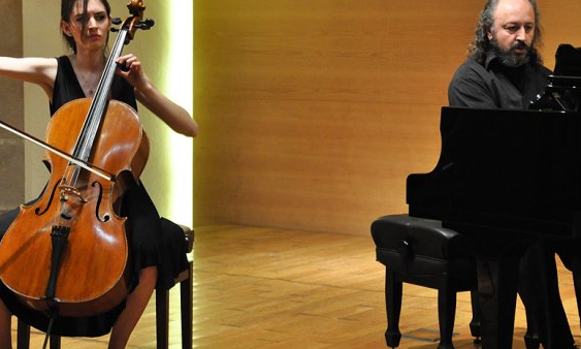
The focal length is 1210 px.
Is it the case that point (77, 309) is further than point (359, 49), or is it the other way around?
point (359, 49)

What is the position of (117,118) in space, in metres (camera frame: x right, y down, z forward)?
(-0.51, -0.17, 3.60)

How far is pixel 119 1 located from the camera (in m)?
7.38

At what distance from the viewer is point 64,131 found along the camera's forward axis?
140 inches

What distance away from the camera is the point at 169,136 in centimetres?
784

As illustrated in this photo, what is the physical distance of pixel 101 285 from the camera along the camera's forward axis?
11.3 ft

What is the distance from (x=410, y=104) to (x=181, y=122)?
3676 millimetres

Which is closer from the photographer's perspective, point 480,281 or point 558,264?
point 480,281

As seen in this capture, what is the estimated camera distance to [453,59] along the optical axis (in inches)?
284

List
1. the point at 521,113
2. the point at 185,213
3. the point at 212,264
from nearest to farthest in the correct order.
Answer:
the point at 521,113
the point at 212,264
the point at 185,213

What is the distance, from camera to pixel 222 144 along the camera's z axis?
27.1ft

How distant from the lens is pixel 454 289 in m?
4.27

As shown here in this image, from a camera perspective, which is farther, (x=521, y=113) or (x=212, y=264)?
(x=212, y=264)

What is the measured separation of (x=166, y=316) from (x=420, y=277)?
3.20 ft

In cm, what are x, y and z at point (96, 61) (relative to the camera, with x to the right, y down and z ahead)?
(-62, -36, 391)

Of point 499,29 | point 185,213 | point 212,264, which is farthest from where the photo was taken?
point 185,213

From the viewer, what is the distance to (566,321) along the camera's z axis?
3.95 meters

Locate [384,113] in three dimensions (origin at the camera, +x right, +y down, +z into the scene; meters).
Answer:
(0.58, -0.38, 7.51)

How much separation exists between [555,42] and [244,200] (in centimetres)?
244

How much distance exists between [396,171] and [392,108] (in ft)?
1.27

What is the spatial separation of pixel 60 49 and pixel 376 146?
79.8 inches

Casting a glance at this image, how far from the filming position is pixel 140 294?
3.72 metres

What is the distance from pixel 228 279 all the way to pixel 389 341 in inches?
69.5
